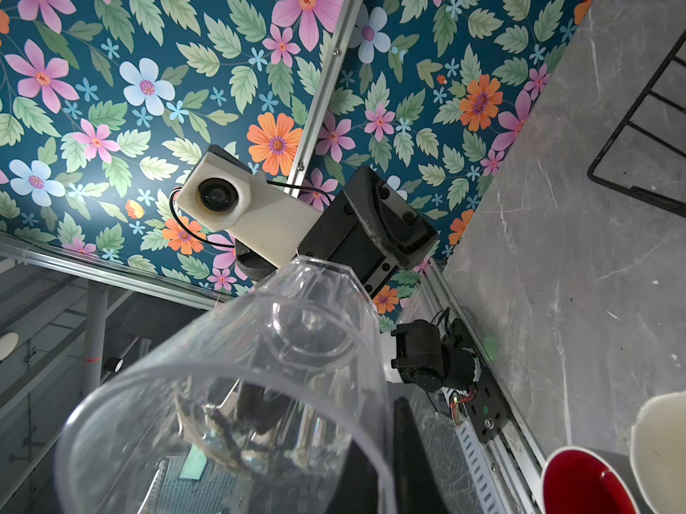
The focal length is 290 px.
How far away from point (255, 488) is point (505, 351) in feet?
1.41

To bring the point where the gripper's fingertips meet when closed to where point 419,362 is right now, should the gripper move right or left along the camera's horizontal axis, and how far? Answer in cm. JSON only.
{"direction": "right", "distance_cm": 10.2}

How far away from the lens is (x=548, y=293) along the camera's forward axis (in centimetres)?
37.6

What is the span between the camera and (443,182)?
0.66 metres

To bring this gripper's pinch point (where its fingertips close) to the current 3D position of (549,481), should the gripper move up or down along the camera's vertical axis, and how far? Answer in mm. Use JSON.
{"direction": "down", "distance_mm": 145}

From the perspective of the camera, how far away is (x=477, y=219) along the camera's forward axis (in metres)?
0.59

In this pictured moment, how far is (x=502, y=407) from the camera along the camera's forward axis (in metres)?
0.39

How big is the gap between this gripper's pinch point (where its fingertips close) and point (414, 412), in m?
0.58

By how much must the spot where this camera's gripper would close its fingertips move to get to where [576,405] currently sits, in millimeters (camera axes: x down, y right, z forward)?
(115, 257, 208)

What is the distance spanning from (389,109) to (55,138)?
0.66 m

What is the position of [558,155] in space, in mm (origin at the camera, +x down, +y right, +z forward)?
(-156, 354, 423)

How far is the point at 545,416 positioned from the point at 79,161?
91.9 centimetres

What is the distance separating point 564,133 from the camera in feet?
1.39

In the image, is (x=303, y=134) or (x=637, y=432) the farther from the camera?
(x=303, y=134)

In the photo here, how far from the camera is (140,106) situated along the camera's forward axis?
1.998 feet

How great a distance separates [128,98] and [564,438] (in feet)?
2.85

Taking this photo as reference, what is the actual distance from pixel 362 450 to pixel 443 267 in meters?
0.68

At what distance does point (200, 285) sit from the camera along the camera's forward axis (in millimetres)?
783

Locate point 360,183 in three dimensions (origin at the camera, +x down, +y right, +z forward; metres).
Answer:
(-0.040, 0.011, 0.164)

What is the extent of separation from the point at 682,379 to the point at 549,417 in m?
0.15

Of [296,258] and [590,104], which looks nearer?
[296,258]

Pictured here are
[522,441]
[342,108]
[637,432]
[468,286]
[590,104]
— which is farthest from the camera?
[342,108]

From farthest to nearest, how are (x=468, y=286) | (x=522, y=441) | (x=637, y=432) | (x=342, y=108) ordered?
(x=342, y=108)
(x=468, y=286)
(x=522, y=441)
(x=637, y=432)

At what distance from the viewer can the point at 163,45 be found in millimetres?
563

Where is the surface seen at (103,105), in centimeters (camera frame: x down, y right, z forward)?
(-27.1, -44.7, 61.1)

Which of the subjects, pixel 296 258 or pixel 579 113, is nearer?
pixel 296 258

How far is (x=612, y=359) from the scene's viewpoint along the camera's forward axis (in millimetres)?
279
